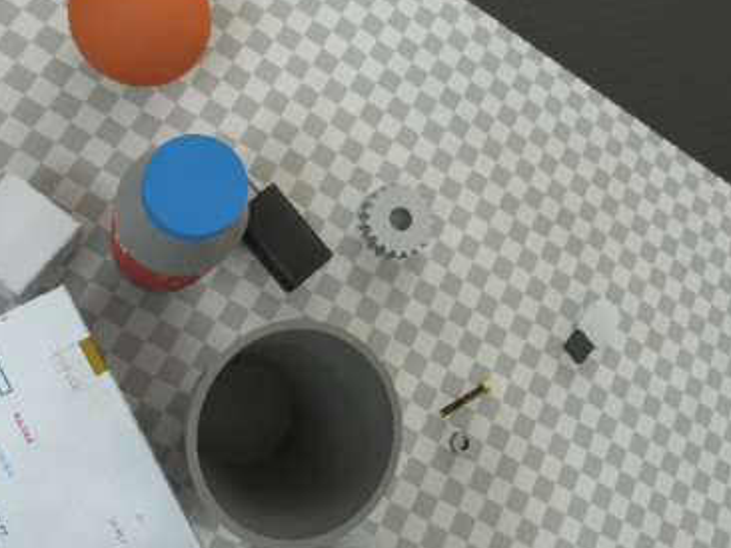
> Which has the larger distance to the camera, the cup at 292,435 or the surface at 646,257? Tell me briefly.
Farther: the surface at 646,257
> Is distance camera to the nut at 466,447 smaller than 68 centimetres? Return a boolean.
True
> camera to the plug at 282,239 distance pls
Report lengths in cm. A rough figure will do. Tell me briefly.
Depth: 33 centimetres.
